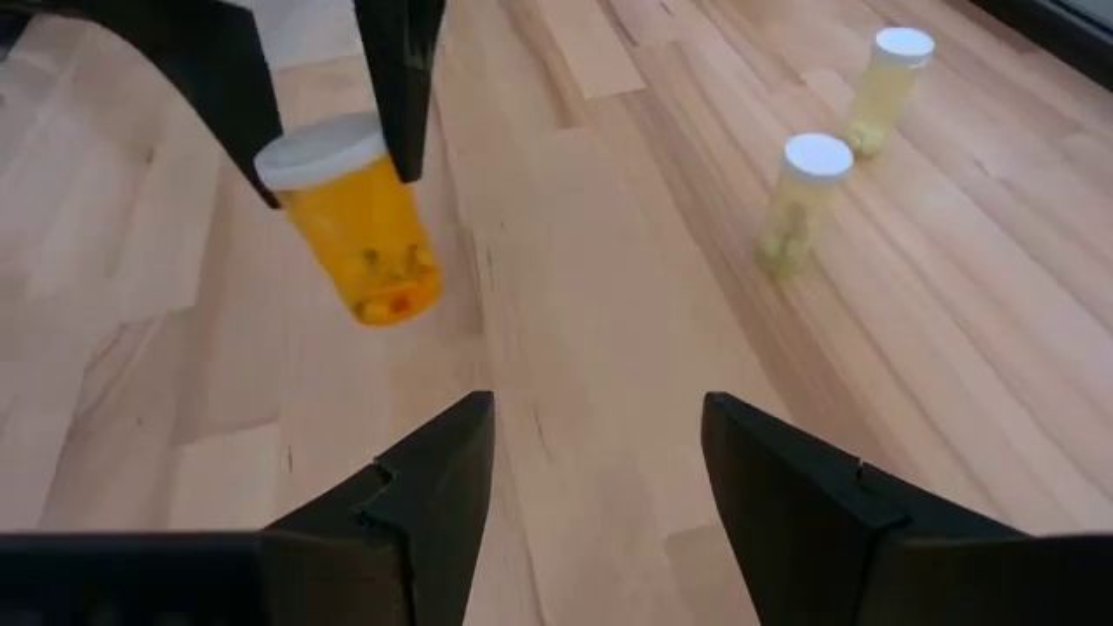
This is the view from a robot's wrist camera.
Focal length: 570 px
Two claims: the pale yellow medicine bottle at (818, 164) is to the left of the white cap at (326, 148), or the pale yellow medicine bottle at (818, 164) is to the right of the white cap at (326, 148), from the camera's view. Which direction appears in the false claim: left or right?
left

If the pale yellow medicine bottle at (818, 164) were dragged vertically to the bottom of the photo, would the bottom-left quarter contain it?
no

